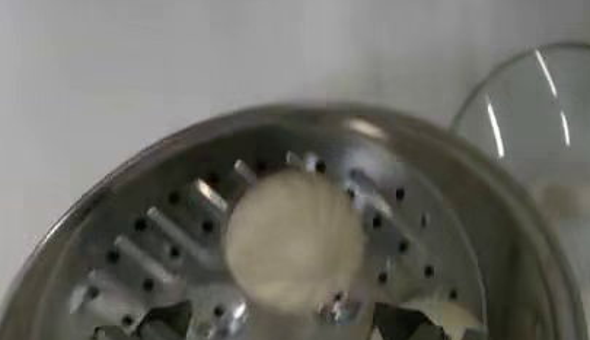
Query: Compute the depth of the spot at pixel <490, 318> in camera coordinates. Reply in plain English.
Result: From where the picture was taken, the spot at pixel <490, 318> is about 292 millimeters away.
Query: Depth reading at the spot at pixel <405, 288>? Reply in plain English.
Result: The camera sees the spot at pixel <405, 288> at a depth of 291 millimeters.
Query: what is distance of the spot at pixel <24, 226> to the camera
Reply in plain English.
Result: Seen from the camera, the spot at pixel <24, 226> lies at a depth of 366 millimeters.
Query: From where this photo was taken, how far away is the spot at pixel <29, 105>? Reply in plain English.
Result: The camera's distance to the spot at pixel <29, 105> comes out to 364 millimeters.
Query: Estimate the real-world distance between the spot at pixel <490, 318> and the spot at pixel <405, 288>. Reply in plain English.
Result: The spot at pixel <490, 318> and the spot at pixel <405, 288> are 54 millimeters apart.
